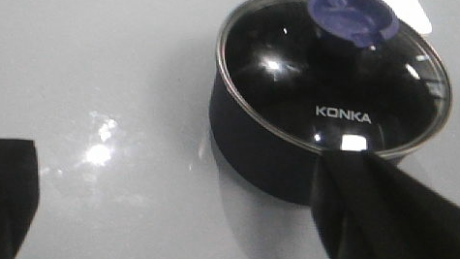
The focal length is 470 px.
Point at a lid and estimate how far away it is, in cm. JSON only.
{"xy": [333, 74], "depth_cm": 33.0}
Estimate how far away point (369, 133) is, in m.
0.310
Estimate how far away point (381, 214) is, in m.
0.085
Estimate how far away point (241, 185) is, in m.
0.379
